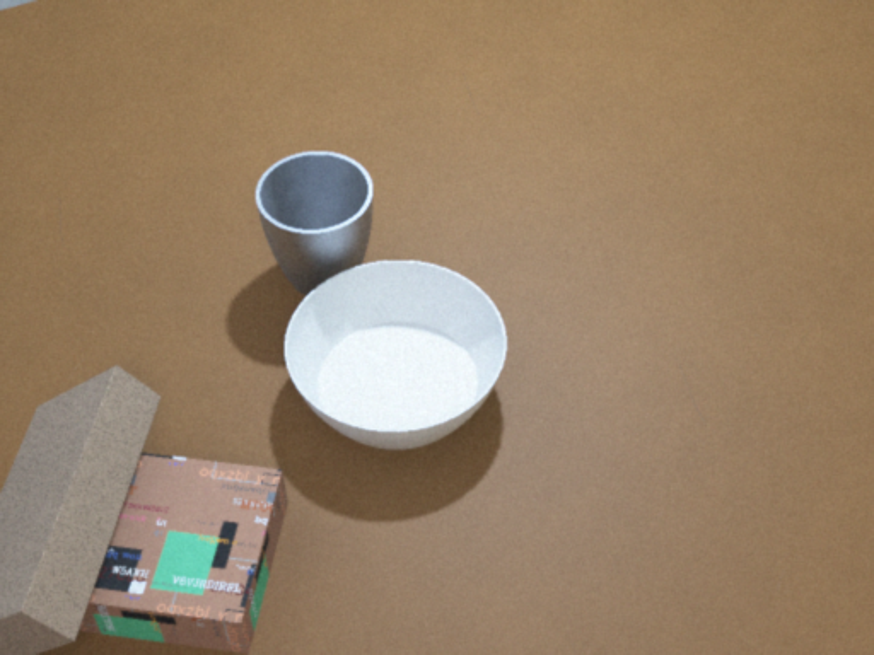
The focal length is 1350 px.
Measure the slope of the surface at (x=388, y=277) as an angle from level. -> Roughly 74°.
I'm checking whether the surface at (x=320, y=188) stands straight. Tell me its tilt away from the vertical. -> Roughly 8°.
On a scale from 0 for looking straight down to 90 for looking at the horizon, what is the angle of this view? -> Roughly 40°.
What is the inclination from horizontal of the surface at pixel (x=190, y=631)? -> Roughly 90°.
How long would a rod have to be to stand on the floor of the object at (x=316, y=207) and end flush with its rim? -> Roughly 0.073 m.
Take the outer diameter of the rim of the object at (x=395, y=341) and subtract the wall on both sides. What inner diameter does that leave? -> Roughly 0.130 m.
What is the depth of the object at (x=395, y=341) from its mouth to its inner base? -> Roughly 0.040 m.
